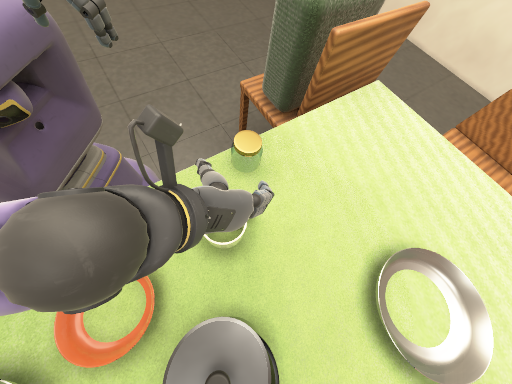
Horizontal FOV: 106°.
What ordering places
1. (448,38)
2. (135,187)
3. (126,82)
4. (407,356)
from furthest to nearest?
(448,38), (126,82), (407,356), (135,187)

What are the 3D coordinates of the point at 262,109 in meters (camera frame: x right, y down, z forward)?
(0.037, -0.469, 1.090)

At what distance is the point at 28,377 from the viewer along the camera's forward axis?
13.32 inches

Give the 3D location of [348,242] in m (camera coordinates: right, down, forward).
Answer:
(0.243, 0.132, 0.503)

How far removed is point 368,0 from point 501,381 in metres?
1.17

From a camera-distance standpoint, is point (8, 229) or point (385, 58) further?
point (385, 58)

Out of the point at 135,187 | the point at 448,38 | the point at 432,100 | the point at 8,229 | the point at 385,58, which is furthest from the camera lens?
the point at 448,38

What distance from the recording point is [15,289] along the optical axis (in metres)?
0.09

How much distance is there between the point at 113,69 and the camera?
1.71 metres

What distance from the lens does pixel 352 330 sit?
42.4 centimetres

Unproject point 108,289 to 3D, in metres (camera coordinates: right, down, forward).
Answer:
(-0.083, 0.055, 0.108)

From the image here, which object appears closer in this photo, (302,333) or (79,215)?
(79,215)

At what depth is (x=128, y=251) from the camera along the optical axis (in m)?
0.11

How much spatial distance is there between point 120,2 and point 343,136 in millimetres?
2996

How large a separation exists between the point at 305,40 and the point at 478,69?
9.234 ft

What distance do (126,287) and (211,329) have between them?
8.79 inches

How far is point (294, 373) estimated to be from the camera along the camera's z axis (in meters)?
0.38

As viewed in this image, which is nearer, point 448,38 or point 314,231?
point 314,231

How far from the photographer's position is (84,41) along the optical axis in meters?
1.81

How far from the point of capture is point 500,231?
570 mm

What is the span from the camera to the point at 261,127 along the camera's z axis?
1644mm

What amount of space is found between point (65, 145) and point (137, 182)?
50.0 cm

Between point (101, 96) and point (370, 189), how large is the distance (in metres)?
2.06
